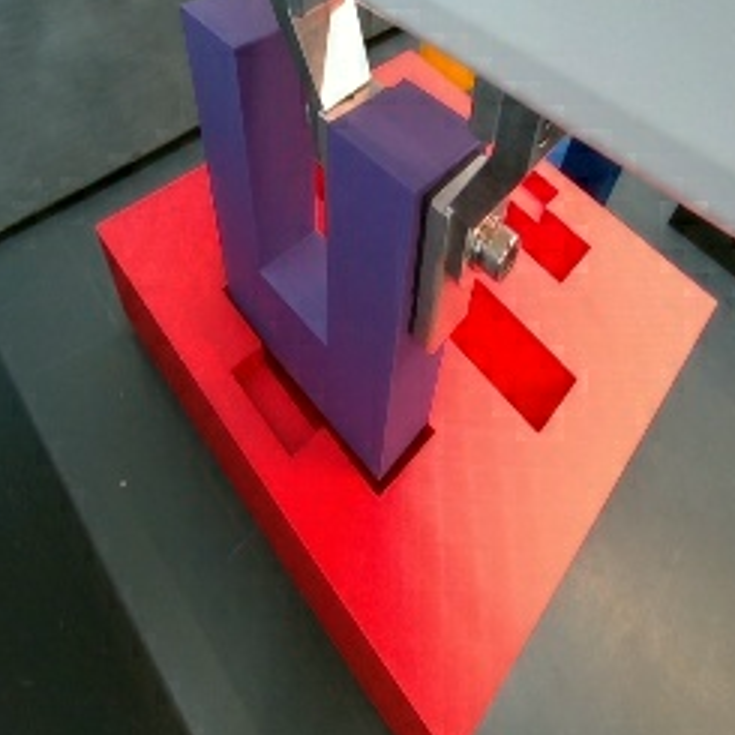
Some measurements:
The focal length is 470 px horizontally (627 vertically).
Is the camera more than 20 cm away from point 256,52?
No.
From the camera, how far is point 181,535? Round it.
About 22 cm.
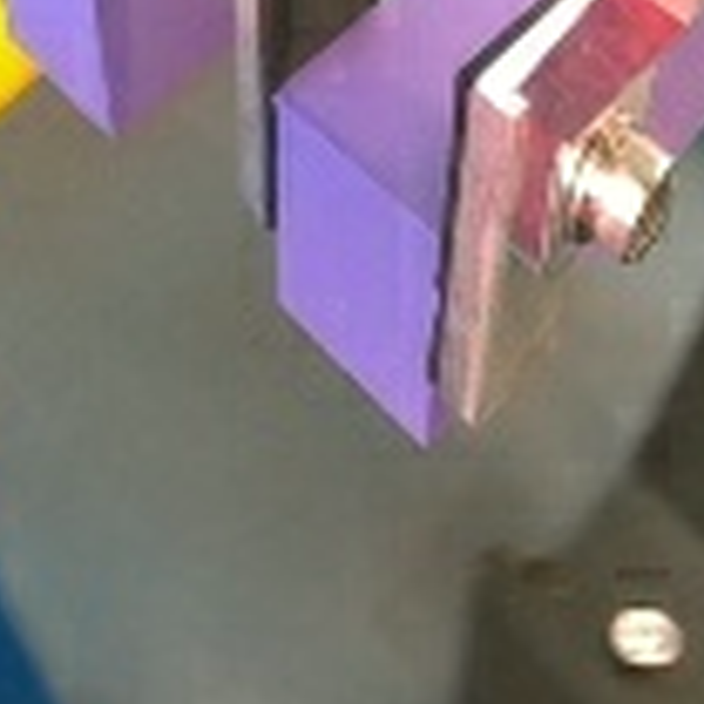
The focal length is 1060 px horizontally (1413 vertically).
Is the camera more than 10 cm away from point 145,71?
Yes.
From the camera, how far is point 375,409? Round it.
About 25 cm.
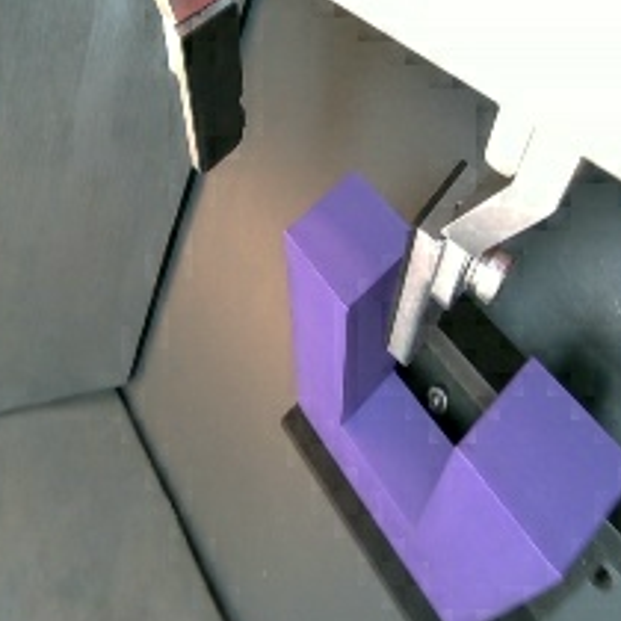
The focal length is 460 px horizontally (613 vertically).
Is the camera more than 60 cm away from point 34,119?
No.
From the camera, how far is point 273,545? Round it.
About 29 cm.
